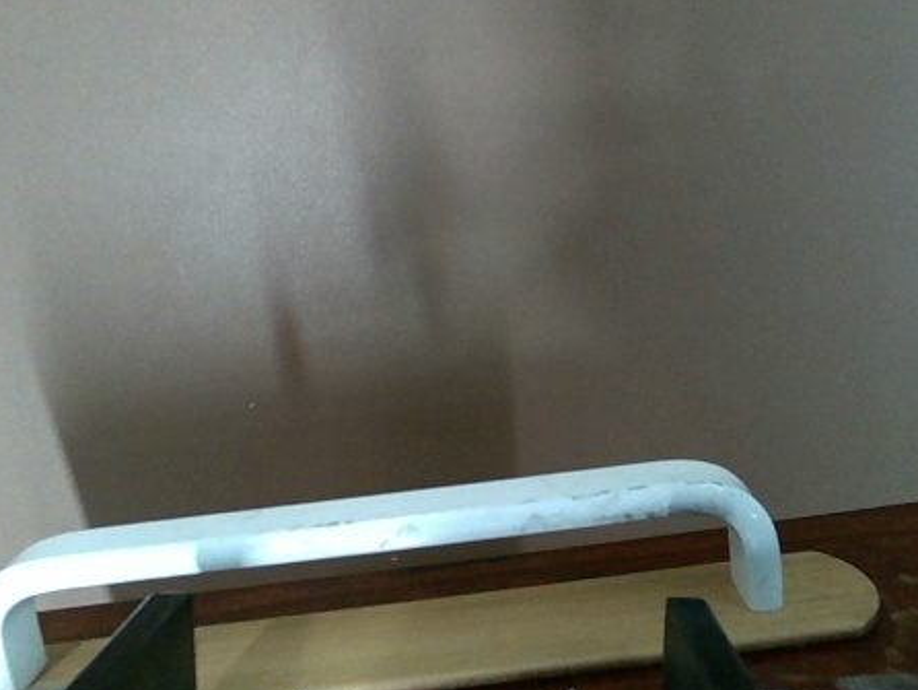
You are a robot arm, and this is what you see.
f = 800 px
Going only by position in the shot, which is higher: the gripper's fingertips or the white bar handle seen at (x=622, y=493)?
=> The white bar handle seen at (x=622, y=493)
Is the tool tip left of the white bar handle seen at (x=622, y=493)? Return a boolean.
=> True
